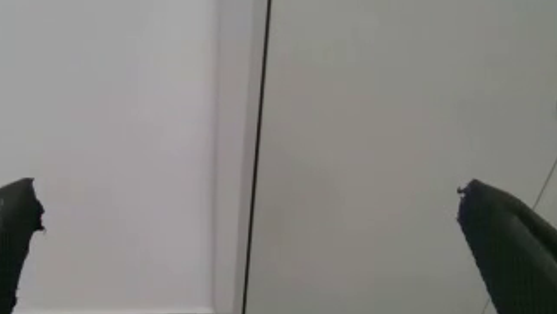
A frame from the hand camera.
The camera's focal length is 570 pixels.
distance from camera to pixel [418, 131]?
About 0.373 m.
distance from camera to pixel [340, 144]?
About 0.366 m.
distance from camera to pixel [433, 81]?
About 0.355 m.
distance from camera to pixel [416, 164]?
About 0.386 m.
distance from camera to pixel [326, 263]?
About 0.424 m.
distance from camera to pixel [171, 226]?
About 0.665 m.
